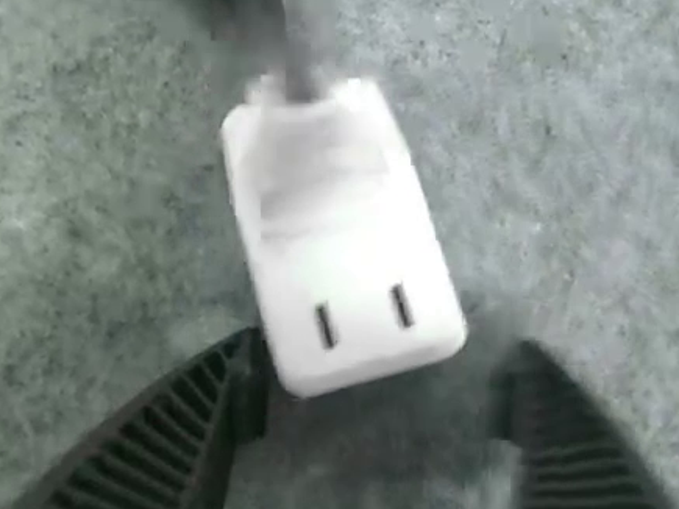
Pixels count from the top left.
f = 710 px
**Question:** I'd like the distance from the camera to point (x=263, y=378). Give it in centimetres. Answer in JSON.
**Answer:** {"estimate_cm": 11.7}

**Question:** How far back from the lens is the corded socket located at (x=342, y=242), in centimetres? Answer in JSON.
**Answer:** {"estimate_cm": 11.1}

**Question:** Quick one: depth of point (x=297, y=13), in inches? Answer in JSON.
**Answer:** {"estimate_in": 5.7}

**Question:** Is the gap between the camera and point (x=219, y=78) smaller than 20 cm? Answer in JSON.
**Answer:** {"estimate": true}

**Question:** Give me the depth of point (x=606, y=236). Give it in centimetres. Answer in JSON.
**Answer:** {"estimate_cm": 14.3}

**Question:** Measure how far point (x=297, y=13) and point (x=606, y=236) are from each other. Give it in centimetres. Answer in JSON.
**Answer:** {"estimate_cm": 7.7}

